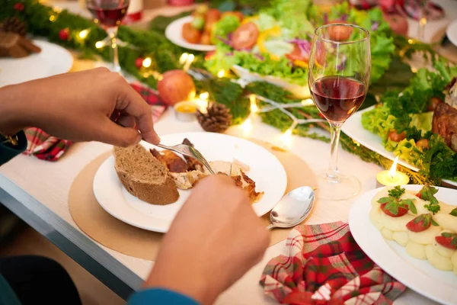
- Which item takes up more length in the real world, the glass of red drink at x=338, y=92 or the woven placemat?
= woven placemat
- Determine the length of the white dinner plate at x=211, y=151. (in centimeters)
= 24.5
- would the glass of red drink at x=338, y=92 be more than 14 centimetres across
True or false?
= false
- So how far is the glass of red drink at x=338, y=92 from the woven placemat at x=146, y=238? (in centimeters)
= 29.8
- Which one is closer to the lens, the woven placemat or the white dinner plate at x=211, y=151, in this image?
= woven placemat
